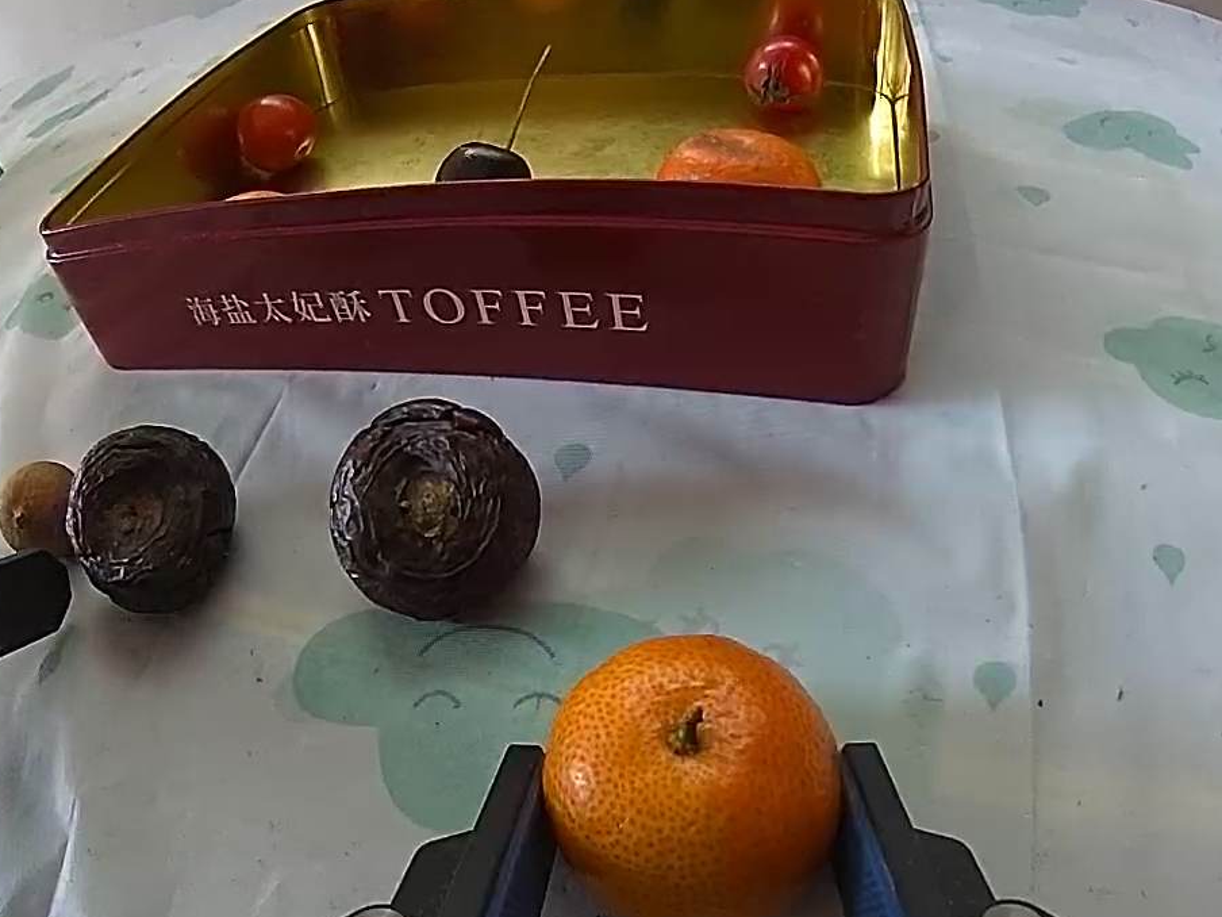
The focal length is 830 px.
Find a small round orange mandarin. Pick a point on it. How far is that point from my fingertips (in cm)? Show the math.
Where the fingertips would meet: at (698, 786), depth ≈ 12.9 cm
Small round orange mandarin: at (690, 759), depth ≈ 9.8 cm
Forward = object depth - fingertip depth = 9.8 - 12.9 = -3.1 cm
Right of the fingertips ≈ -0.1 cm
Down from the fingertips ≈ -1.2 cm
Total distance = √(forward² + right² + down²) = √((-3.1)² + (-0.1)² + (-1.2)²) = 3.3 cm
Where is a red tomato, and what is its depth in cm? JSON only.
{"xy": [276, 130], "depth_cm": 24.4}
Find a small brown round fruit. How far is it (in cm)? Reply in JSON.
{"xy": [35, 497], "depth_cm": 14.8}
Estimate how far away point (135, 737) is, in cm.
13.4
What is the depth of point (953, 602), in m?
0.146
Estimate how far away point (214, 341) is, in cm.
18.8
